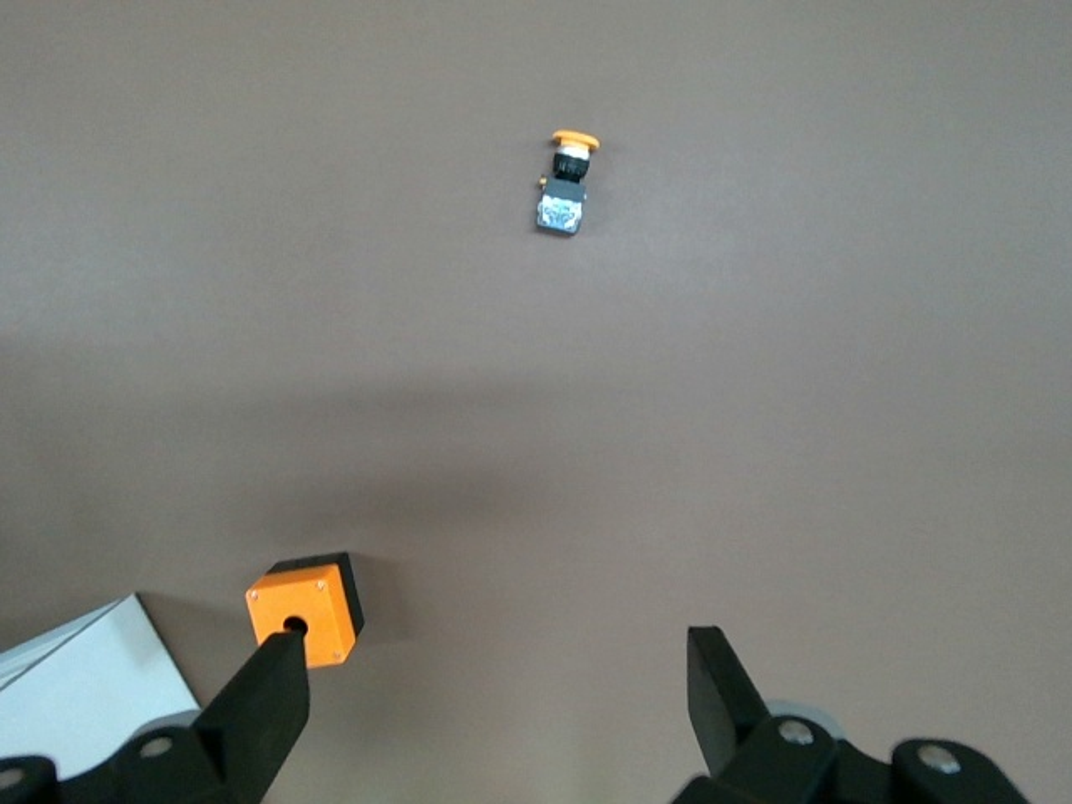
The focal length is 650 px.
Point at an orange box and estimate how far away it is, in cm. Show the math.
Location: (307, 610)
Endpoints: (251, 627), (359, 601)
Span in pixels = sqrt((359 - 251)**2 + (627 - 601)**2) = 111 px
Physical span ~ 9.3 cm
Distance = focal length * physical span / span in pixels = 650 * 9.3 / 111 = 54.5 cm
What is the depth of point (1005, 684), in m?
0.621
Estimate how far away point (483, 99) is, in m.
0.537
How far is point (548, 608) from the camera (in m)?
0.615
